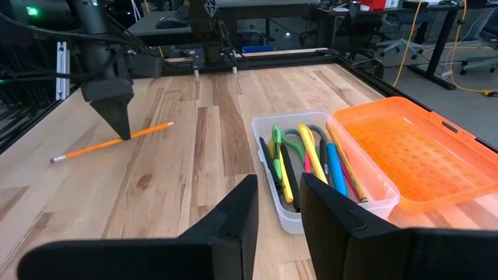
Exercise: find the lateral displacement from the fingertips to the yellow pen located at <305, 131>. -> right 6.6 cm
The yellow pen located at <305, 131>: still ahead of the fingertips after they advance 15 cm in the direction they face? -> yes
